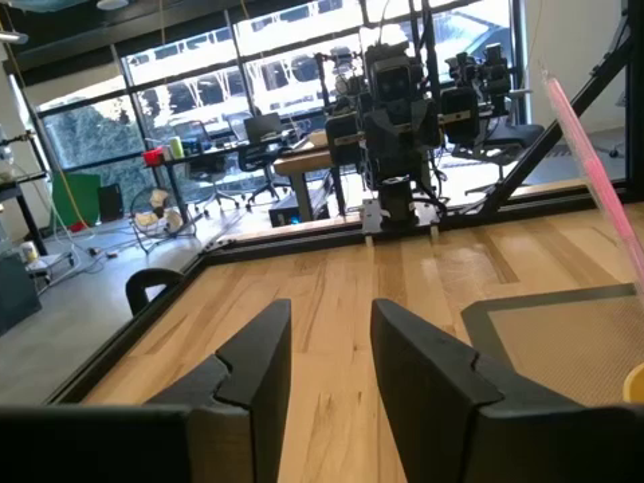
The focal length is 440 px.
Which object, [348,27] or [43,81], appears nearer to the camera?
[348,27]

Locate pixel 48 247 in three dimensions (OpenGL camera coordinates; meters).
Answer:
(-2.956, -0.065, -4.494)

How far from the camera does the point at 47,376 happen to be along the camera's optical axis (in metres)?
2.31

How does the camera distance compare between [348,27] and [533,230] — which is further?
[348,27]

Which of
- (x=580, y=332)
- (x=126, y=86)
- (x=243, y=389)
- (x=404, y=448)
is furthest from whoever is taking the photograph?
(x=126, y=86)

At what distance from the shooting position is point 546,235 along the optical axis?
646 mm

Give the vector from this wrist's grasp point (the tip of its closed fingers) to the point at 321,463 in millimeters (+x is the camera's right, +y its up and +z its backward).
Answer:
(-4, -147, -215)

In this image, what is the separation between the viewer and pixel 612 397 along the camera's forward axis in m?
0.34

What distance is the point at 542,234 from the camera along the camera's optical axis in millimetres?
653

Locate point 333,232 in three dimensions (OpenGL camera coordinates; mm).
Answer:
(20, 17, -836)

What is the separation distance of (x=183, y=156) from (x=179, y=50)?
1094 mm

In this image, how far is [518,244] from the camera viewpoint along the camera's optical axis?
634 mm

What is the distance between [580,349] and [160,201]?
451.3 cm

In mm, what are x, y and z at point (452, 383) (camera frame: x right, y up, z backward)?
(19, -21, -66)

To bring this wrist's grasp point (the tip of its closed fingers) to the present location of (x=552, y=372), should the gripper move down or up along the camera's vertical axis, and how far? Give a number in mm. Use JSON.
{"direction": "down", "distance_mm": 90}

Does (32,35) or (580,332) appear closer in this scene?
(580,332)

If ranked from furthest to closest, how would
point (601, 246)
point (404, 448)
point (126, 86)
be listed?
point (126, 86)
point (601, 246)
point (404, 448)

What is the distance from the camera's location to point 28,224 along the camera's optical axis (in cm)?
410.9

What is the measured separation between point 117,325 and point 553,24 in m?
4.02

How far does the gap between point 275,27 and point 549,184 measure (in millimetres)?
4053

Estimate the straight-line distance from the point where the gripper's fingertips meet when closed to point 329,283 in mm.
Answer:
529

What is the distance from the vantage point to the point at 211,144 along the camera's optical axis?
4.53 metres

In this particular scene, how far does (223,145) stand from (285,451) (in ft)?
14.51

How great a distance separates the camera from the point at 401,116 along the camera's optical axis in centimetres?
57.2

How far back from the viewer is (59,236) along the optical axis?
15.541ft

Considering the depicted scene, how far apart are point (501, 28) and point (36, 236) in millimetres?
4718

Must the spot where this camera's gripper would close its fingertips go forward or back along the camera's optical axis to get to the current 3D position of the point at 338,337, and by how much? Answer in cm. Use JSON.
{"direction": "forward", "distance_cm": 38.3}
